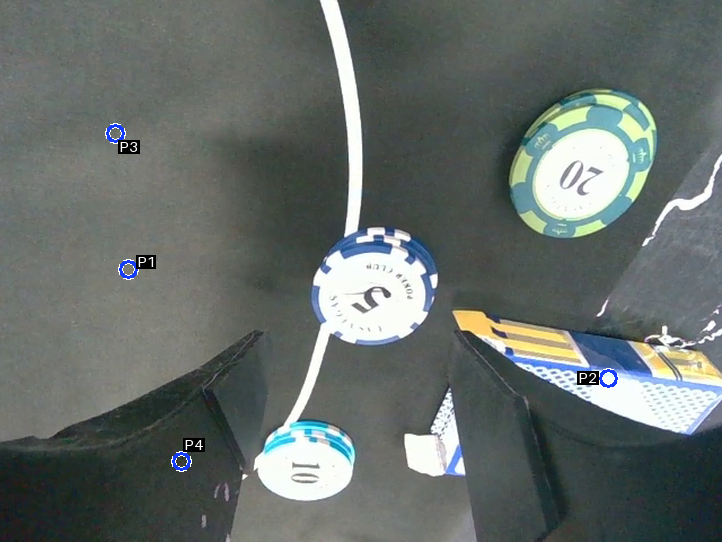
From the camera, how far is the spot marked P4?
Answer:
7.9 centimetres
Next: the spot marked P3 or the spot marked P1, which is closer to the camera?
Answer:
The spot marked P3
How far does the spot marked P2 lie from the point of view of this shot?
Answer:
16.8 centimetres
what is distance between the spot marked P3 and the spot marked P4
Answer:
10.2 centimetres
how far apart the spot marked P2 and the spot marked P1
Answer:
16.9 centimetres
